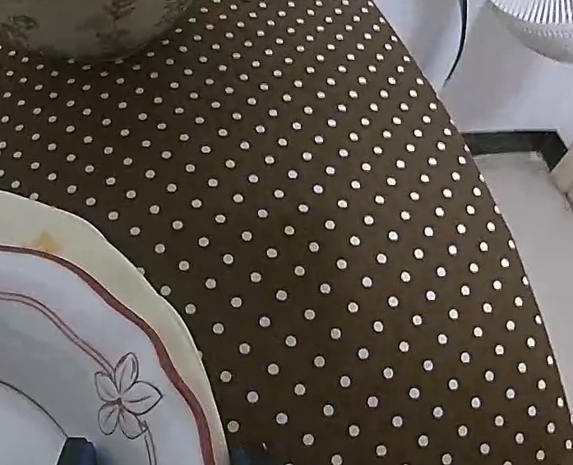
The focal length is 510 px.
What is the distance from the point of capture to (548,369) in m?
0.18

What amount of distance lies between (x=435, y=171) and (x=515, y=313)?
68mm

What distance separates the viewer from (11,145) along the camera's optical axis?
199 millimetres

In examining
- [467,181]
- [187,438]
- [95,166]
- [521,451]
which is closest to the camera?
[187,438]

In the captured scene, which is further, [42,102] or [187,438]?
[42,102]

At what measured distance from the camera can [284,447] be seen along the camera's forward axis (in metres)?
0.15

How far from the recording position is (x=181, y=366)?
0.10 meters

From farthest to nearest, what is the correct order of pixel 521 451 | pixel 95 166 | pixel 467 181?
pixel 467 181
pixel 95 166
pixel 521 451

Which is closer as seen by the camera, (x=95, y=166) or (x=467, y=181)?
(x=95, y=166)

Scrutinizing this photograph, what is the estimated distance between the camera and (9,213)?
0.13 m

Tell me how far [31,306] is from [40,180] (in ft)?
0.32

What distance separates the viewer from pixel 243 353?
0.544 ft

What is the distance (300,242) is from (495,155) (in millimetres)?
1162

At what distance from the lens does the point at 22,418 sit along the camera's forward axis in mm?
112

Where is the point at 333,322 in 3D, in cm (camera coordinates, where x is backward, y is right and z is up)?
(-17.6, 1.7, -3.1)

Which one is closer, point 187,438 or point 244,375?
point 187,438

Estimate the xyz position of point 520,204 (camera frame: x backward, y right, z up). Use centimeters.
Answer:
(-114.6, 57.5, 8.9)

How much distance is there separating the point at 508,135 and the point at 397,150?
42.38 inches

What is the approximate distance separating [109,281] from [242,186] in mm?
87

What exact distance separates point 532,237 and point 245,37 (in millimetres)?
1053

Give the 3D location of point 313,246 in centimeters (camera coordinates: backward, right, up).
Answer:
(-19.0, 1.0, -0.5)

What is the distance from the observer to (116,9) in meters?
0.17

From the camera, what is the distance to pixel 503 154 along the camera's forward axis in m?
1.21
